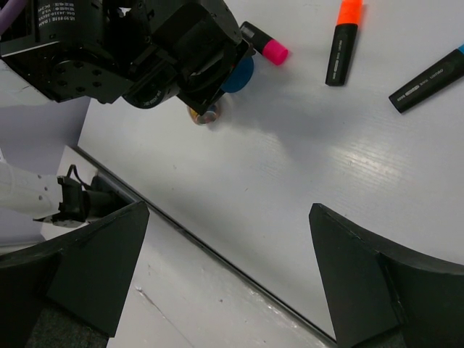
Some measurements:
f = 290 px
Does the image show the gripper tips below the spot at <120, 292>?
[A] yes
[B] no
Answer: B
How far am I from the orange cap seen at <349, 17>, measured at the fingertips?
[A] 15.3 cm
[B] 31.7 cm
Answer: B
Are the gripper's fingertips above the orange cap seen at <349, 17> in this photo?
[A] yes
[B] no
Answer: B
